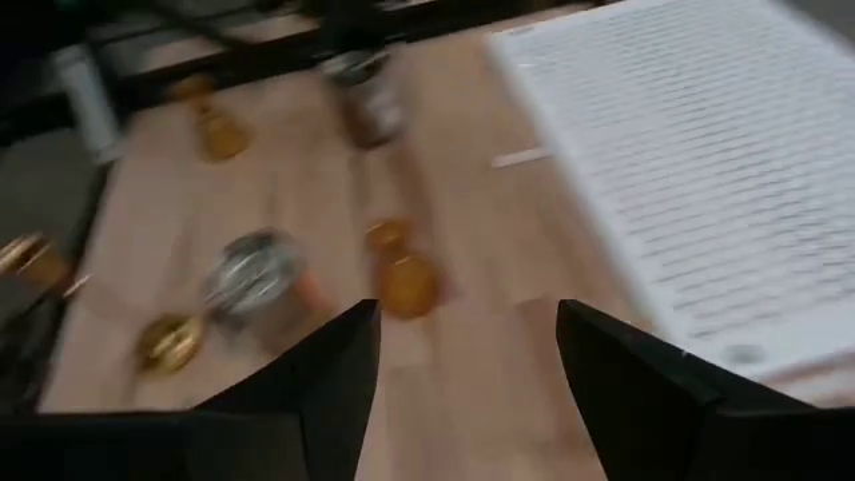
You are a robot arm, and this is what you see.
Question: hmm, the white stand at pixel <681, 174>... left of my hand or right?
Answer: It's right for the white stand at pixel <681, 174>.

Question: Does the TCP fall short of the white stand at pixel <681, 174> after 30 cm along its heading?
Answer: no

